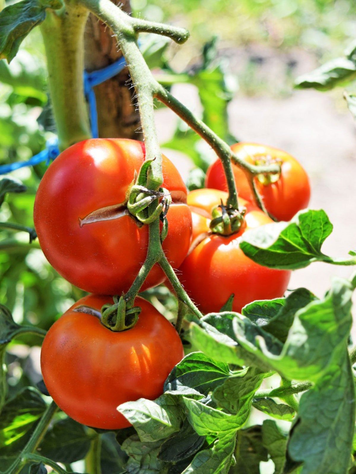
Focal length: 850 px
Q1. From this vantage point, how far off is the serrated tomato leaf at [289, 241]? Give it in cm. Leave out the unit.
A1. 40.9

Q2. Depth of the ripe red tomato at [110, 238] from the viewer? Give it in cm. Leave out the unit.
A2. 43.0

Q3. Is the surface at [144, 205] more in the foreground than the broad green leaf at [304, 336]? Write 1 for yes and 0 for no.
A3. 0

Q4. Which lies at the greater depth: the hairy green stem at [67, 71] or the tomato cluster?
A4. hairy green stem

Q5. Does the camera see the surface at [277, 233] from a shorter distance than the surface at [55, 2]? Write 1 for yes and 0 for no.
A5. 1

